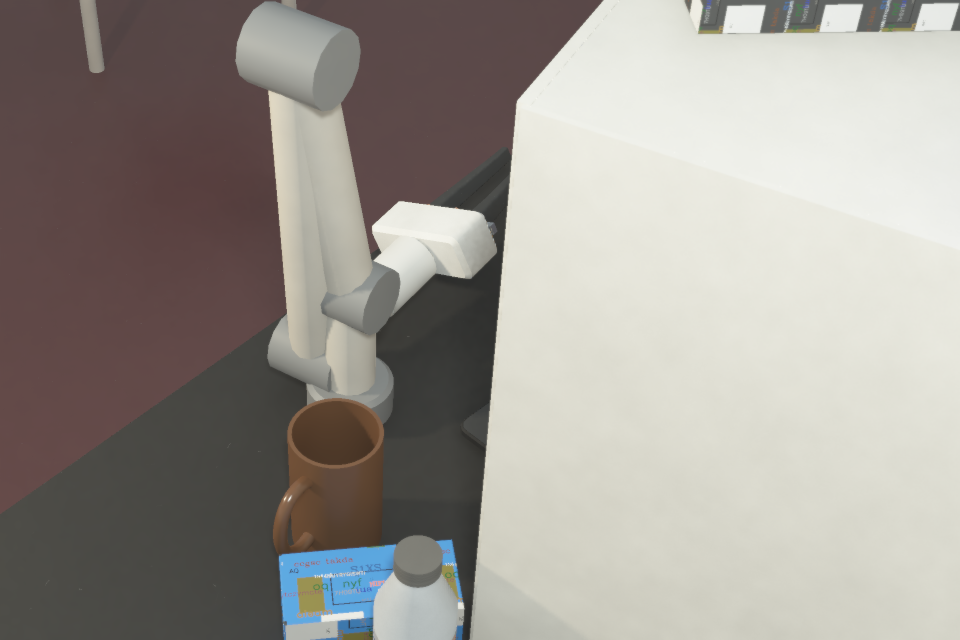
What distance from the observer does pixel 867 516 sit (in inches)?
29.11

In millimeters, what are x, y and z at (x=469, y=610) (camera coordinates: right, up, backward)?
(-8, -211, -1075)

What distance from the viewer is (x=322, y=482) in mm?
1034

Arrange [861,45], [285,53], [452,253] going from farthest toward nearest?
[452,253], [285,53], [861,45]

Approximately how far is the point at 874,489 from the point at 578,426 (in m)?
0.159

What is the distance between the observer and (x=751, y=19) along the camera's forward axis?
28.94 inches

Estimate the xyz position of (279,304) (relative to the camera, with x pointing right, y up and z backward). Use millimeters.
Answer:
(-317, 25, -2339)

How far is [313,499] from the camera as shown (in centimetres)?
105.0

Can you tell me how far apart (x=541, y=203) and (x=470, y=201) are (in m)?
0.722

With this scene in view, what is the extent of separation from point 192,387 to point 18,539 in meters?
0.196

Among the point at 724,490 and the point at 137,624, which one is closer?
the point at 724,490

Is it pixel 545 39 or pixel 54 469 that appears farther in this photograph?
pixel 545 39

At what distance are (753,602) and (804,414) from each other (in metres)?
0.149

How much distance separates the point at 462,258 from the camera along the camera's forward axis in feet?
4.048

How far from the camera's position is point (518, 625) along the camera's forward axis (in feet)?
3.052

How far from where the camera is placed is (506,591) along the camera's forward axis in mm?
914

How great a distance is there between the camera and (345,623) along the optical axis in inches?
38.49

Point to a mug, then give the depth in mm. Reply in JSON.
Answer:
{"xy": [332, 491], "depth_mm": 1039}
